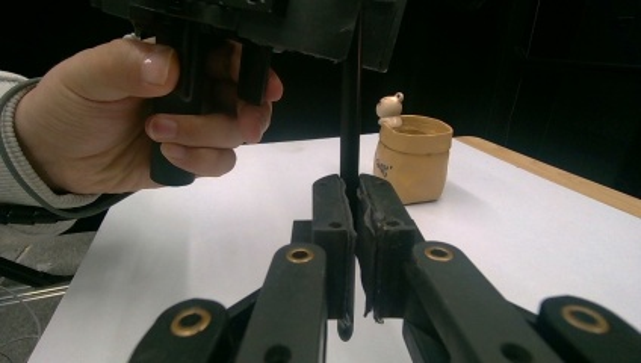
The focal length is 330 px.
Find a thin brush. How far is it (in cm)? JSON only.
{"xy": [349, 114], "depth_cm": 8.4}
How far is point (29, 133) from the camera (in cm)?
17.1
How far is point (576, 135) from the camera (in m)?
1.236
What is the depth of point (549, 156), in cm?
131.5
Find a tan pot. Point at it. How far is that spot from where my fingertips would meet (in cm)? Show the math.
Where the fingertips would meet: pixel (345, 200), depth ≈ 11.2 cm
Tan pot: pixel (414, 159), depth ≈ 32.3 cm
Ahead = object depth - fingertip depth = 32.3 - 11.2 = 21.1 cm
Right of the fingertips ≈ 8.5 cm
Down from the fingertips ≈ -2.8 cm
Distance = sqrt(ahead^2 + right^2 + down^2) = sqrt(21.1^2 + 8.5^2 + (-2.8)^2) = 22.9 cm
